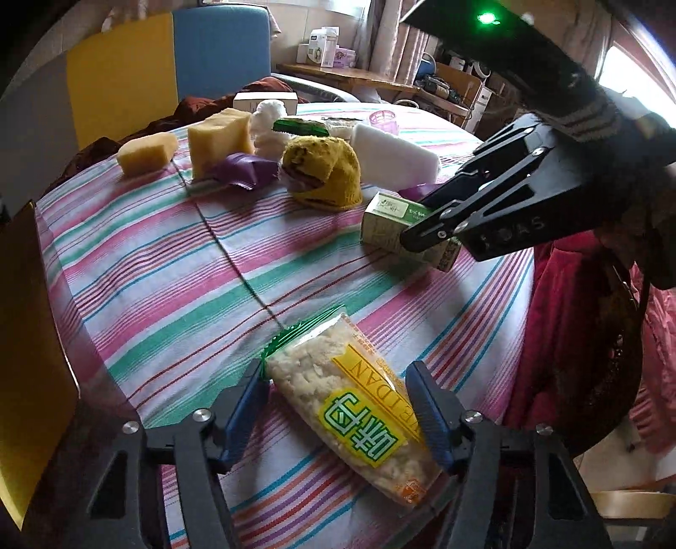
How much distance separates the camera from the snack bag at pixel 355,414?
10.0 cm
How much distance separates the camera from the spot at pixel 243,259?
16.3 cm
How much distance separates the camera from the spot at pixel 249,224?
18.3 cm
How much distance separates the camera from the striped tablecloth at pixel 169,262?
15.2 cm
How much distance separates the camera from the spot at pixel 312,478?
9.6 cm
